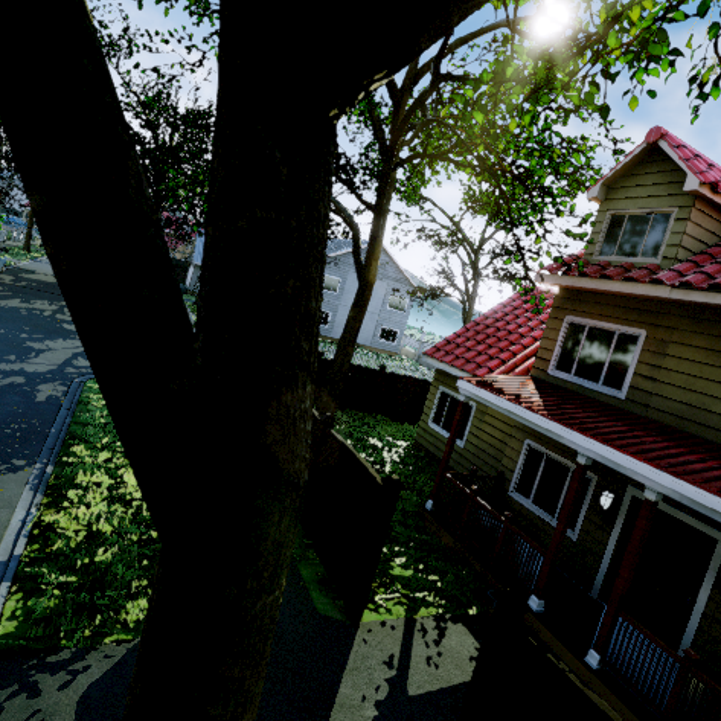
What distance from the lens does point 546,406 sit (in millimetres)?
9287

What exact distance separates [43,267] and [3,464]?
36.4 m

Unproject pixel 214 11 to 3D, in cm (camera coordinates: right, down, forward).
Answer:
(-423, -1015, 1367)

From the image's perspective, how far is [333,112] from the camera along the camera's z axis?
174 cm

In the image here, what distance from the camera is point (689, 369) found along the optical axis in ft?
28.1

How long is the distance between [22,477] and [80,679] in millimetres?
4888

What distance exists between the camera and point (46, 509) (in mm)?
8234

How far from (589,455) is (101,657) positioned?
716cm

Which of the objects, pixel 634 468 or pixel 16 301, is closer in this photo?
pixel 634 468

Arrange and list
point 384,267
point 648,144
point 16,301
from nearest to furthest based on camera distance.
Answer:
point 648,144
point 16,301
point 384,267

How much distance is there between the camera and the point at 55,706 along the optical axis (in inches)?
200

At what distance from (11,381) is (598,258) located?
49.7 ft

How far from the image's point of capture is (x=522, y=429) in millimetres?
11694

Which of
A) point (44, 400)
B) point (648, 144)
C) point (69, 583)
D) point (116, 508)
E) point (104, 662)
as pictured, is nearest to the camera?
point (104, 662)

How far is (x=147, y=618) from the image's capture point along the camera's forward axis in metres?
2.06

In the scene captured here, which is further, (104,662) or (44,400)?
(44,400)

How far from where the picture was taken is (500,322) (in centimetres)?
1604

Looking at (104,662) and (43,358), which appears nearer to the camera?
(104,662)

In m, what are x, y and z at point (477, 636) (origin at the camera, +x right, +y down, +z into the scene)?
(1.84, 4.29, 7.85)

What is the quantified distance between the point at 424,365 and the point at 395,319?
4945 millimetres

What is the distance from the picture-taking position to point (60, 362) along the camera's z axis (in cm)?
1612

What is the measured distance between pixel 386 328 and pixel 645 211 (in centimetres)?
3492

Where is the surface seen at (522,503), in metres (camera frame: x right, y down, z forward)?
(3.70, 3.24, 11.31)
